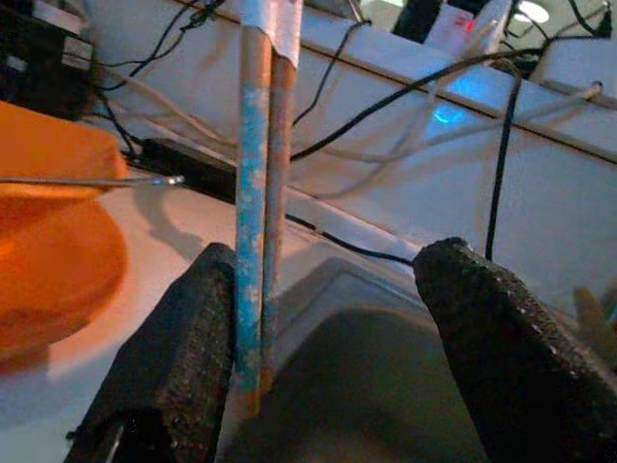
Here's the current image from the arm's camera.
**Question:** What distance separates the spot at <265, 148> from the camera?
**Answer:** 8.0 cm.

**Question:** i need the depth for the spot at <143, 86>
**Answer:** 52.6 cm.

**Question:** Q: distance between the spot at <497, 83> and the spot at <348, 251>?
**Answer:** 23.2 cm.

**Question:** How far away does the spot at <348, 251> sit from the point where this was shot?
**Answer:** 45.3 cm.

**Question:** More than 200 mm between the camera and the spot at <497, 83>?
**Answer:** Yes.

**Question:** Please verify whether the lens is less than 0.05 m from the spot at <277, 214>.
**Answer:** No.

